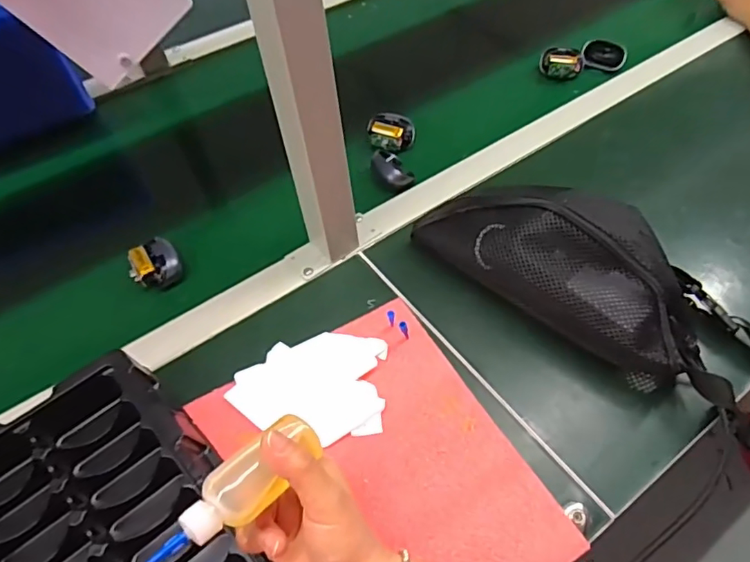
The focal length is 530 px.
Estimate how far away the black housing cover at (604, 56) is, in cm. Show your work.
Endpoints: (581, 54), (627, 54)
Real size ≈ 6.1 cm
Apparent size = 627 − 581 = 46 px
Depth = focal length × real size ÷ apparent size = 530 × 6.1 ÷ 46 = 70.3 cm
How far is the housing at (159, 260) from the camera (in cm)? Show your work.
Endpoints: (128, 264), (183, 264)
Real size ≈ 5.5 cm
Apparent size = 183 − 128 = 55 px
Depth = focal length × real size ÷ apparent size = 530 × 5.5 ÷ 55 = 53.0 cm
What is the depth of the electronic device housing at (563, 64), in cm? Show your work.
Endpoints: (538, 64), (583, 64)
Real size ≈ 5.9 cm
Apparent size = 583 − 538 = 45 px
Depth = focal length × real size ÷ apparent size = 530 × 5.9 ÷ 45 = 69.5 cm
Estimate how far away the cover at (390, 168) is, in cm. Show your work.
Endpoints: (374, 151), (406, 190)
Real size ≈ 5.8 cm
Apparent size = √((406 − 374)² + (190 − 151)²) = 50 px
Depth = focal length × real size ÷ apparent size = 530 × 5.8 ÷ 50 = 61.5 cm
